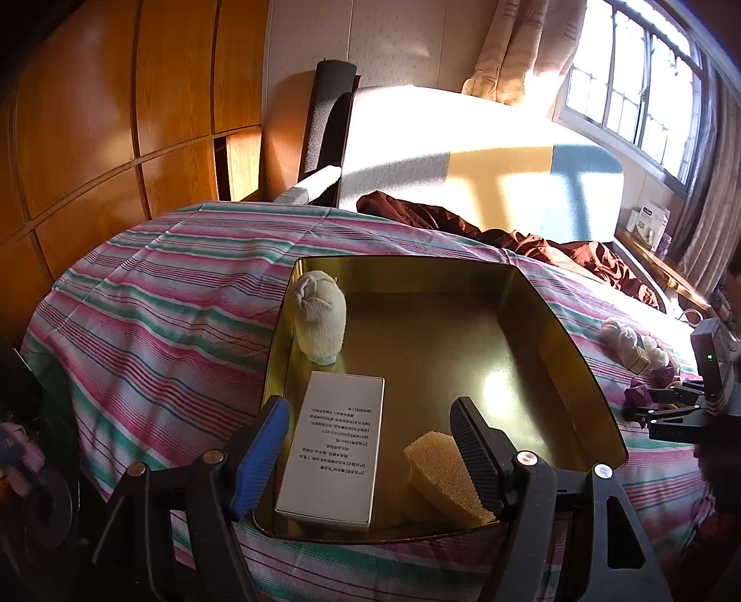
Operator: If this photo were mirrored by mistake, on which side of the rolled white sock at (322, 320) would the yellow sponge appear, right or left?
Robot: left
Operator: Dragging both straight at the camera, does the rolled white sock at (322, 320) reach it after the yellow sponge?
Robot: yes
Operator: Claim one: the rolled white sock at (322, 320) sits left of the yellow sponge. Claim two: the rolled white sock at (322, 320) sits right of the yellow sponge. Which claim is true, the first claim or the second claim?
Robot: the first claim
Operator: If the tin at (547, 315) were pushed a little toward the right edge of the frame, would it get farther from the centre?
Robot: yes
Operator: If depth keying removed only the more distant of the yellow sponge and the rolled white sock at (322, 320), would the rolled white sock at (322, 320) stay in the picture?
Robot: no
